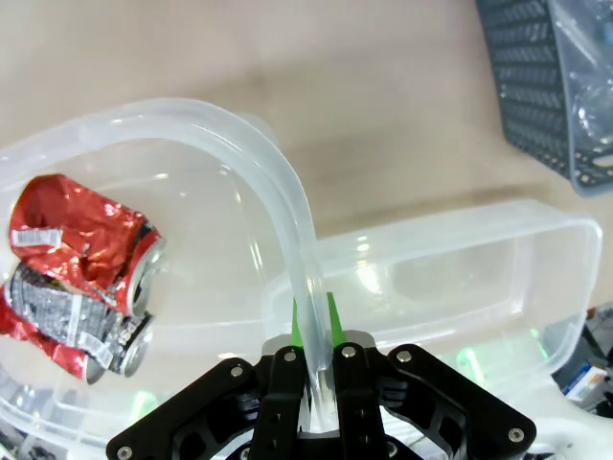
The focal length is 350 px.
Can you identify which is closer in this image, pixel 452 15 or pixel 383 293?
pixel 452 15

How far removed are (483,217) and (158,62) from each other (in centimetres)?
35.6

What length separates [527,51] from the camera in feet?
0.675

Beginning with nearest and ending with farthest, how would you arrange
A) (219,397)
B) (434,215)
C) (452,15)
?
(219,397)
(452,15)
(434,215)

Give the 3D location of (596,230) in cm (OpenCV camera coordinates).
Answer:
(26.2, -0.7, 23.7)

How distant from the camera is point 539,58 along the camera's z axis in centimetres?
19.3

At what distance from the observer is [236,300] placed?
0.367 metres

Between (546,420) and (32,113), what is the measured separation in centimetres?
78.1

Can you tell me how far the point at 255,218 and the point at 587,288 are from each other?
0.344m

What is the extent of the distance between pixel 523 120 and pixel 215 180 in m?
0.285

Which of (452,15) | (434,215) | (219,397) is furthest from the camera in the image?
(434,215)

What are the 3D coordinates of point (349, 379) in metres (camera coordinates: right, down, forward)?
(0.012, 0.041, 0.095)

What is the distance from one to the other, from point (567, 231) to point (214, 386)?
313 mm

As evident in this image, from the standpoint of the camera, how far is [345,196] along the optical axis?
0.336 meters

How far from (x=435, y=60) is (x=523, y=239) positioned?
0.226m

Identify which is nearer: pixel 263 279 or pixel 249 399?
pixel 249 399

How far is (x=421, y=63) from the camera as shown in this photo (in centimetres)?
27.9

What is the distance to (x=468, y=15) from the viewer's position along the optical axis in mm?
255

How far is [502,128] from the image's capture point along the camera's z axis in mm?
301

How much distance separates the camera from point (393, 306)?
39.1cm

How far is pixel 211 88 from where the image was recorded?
290 mm

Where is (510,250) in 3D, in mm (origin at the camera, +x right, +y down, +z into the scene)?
(239, 15, 360)

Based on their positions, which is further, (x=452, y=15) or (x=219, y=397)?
(x=452, y=15)
